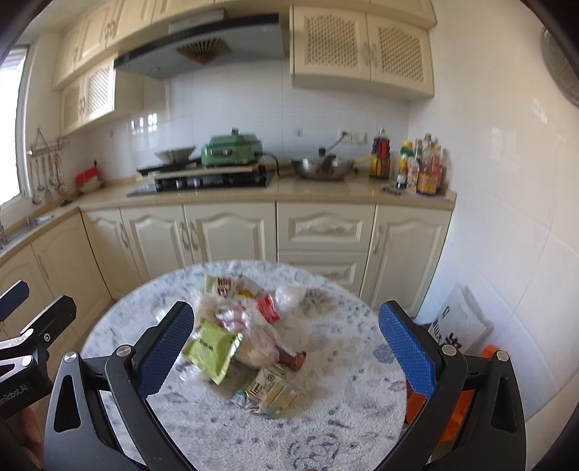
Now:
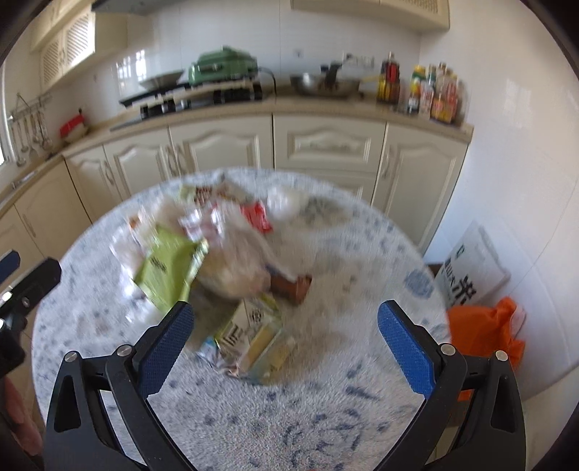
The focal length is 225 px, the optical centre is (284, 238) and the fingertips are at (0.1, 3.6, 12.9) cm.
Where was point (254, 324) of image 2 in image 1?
[269, 382]
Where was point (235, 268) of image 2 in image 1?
[257, 349]
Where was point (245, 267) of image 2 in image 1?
[263, 348]
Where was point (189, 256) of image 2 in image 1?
[229, 342]
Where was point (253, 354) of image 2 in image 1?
[269, 400]
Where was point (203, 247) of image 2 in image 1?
[239, 337]
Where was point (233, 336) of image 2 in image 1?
[256, 389]
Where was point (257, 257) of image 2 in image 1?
[271, 341]
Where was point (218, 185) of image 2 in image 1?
[236, 280]
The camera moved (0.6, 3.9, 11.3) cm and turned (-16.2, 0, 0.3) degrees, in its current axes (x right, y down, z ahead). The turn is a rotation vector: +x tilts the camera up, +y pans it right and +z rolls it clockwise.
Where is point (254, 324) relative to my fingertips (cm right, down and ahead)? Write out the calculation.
Match in image 1: (269, 382)
Lens distortion: too large to triangulate
Estimated depth ≈ 16.7 cm
Right of the camera ≈ -2.3 cm
Down from the camera ≈ 6.8 cm
Offset = (right, down, depth) - fingertips = (-2.3, 6.8, 16.7) - (0.1, 3.6, 12.9) = (-2.4, 3.2, 3.8) cm
Would the fingertips close on that exact spot? no
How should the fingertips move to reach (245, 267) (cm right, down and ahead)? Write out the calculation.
Match in image 1: (263, 348)
Lens distortion: too large to triangulate
Estimated depth ≈ 17.7 cm
Right of the camera = (x - centre x) * depth / focal length = (245 - 284) * 17.7 / 225 = -3.1 cm
Down from the camera = (y - centre y) * depth / focal length = (267 - 238) * 17.7 / 225 = 2.3 cm
Offset = (right, down, depth) - fingertips = (-3.1, 2.3, 17.7) - (0.1, 3.6, 12.9) = (-3.2, -1.3, 4.8) cm
Would the fingertips close on that exact spot? no
